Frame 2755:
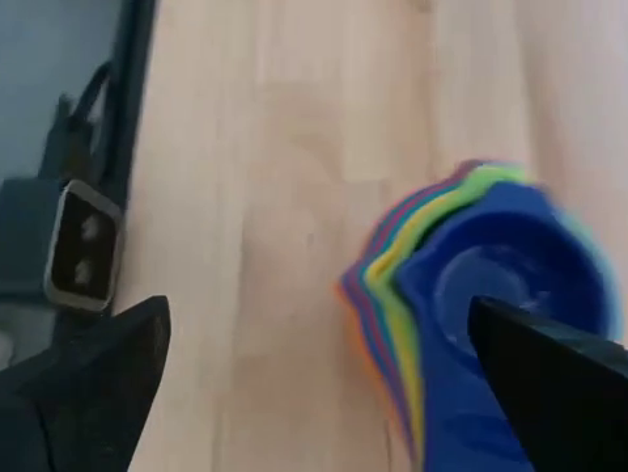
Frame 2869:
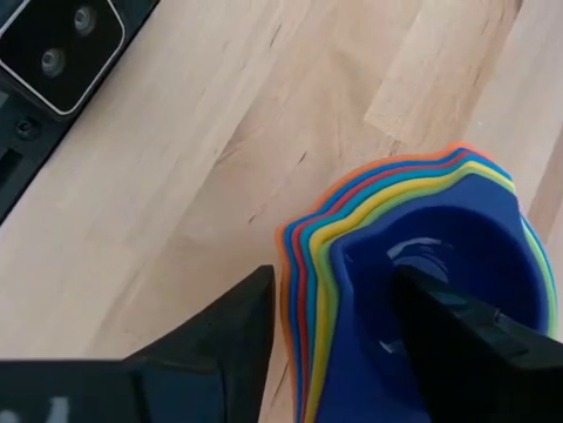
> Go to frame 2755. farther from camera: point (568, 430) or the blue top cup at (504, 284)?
The blue top cup at (504, 284)
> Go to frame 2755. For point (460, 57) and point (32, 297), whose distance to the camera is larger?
Point (460, 57)
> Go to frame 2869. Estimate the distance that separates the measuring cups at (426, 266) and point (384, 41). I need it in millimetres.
123 millimeters
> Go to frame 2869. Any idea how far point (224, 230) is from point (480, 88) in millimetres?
140 millimeters
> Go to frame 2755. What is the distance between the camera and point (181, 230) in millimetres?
197 millimeters
